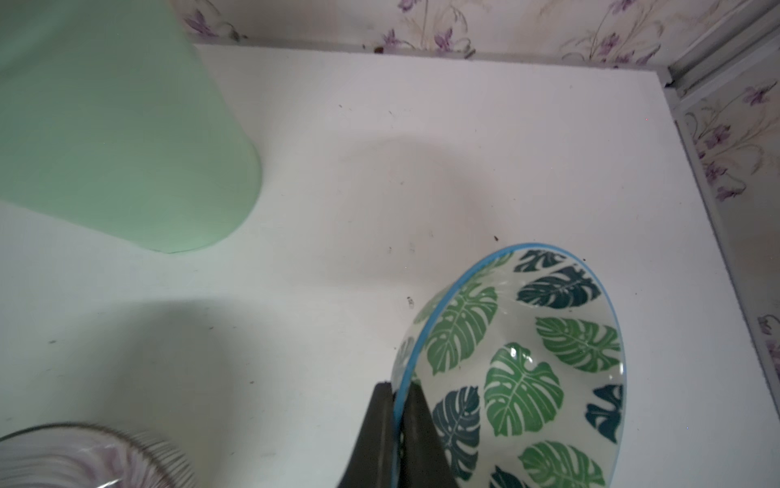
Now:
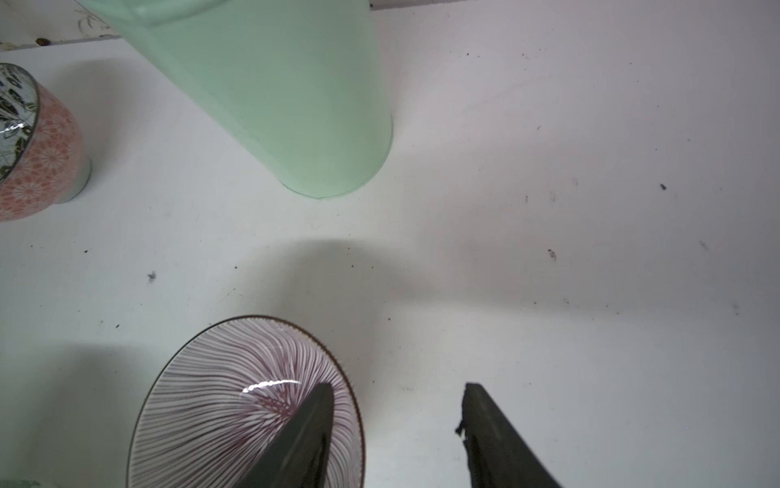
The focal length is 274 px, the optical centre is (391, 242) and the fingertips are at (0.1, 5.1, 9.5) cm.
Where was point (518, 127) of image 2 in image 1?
[383, 180]
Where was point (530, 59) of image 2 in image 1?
[396, 116]
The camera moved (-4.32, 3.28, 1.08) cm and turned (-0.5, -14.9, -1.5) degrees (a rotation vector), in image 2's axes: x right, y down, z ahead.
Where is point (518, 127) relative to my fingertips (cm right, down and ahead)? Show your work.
Same point in image 1: (383, 180)
Lens distortion: small
With the camera's turn undone = (383, 180) rotated by (0.5, 14.9, 1.5) degrees = (457, 176)
Shift in x = 457 - 518 = -61 px
Pixels from centre = 457 - 391 = 66 px
Depth = (focal length × move right - pixels from centre × move ahead) / shift = (274 × (-4.32) - 66 × 1.08) / (-61) = (-1183.68 - 71.28) / (-61) = -1254.96 / (-61) = 20.6 cm
Right of the camera ≈ 9.5 cm
Down from the camera ≈ -8.0 cm
Offset = (right, down, depth) - fingertips = (9.5, -8.0, 20.6) - (0.1, 5.1, 9.5) = (9.4, -13.1, 11.1) cm
Between the fingers? no
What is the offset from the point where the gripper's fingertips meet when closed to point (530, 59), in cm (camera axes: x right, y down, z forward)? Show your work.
Same point in image 1: (396, 116)
Lens distortion: small
With the camera's turn undone = (396, 116) rotated by (0.5, 14.9, 1.5) degrees = (473, 109)
Shift in x = 473 - 530 = -57 px
Pixels from centre = 473 - 391 = 82 px
Depth = (focal length × move right - pixels from centre × move ahead) / shift = (274 × (-4.32) - 82 × 1.08) / (-57) = (-1183.68 - 88.56) / (-57) = -1272.24 / (-57) = 22.3 cm
Right of the camera ≈ 11.3 cm
Down from the camera ≈ -13.9 cm
Offset = (right, down, depth) - fingertips = (11.3, -13.9, 22.3) - (0.1, 5.1, 9.5) = (11.2, -19.0, 12.8) cm
Between the fingers? no
